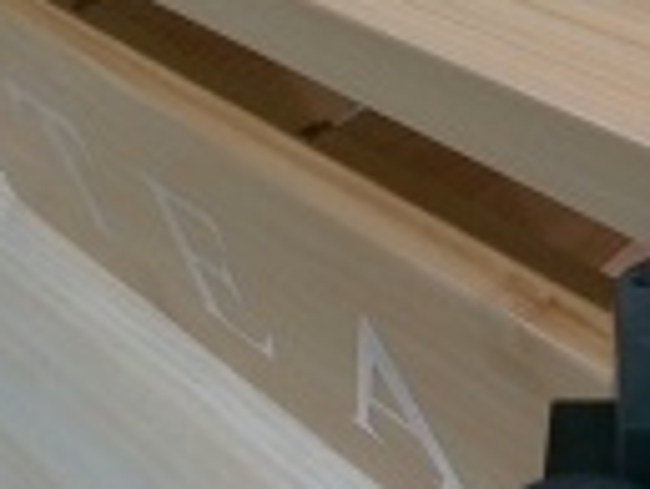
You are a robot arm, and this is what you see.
Tell me the distance between the camera and the point at (163, 103).
=> Somewhere near 18.4 centimeters.
Guess how far the point at (188, 315) is from the lens.
=> Close to 24.4 centimeters.
How far off is the lid at (551, 42) from whoever took this picture?
=> Depth: 10.2 centimeters.
Which has the larger distance to the camera, the point at (410, 446) or the point at (62, 184)?
=> The point at (62, 184) is the farther one.
The point at (219, 229): less than 9 centimeters from camera?
=> Nope.
Distance of the point at (571, 88) from the lens?
=> 9.4 centimeters, roughly.
what depth is the point at (607, 385) at
=> Somewhere near 9.8 centimeters.
Measure the point at (163, 103) to the lid at (551, 42), straight line.
=> It comes to 9.4 centimeters.
